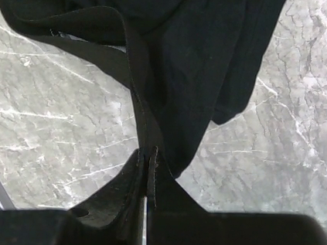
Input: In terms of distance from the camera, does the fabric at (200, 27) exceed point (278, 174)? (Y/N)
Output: N
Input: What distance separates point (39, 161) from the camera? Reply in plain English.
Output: 27.8 centimeters.
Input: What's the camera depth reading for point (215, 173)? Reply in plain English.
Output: The camera is 29.1 centimeters from point (215, 173).
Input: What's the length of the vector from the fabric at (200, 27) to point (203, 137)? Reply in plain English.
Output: It comes to 9.6 centimeters.
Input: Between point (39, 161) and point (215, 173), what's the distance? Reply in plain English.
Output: approx 16.4 centimeters
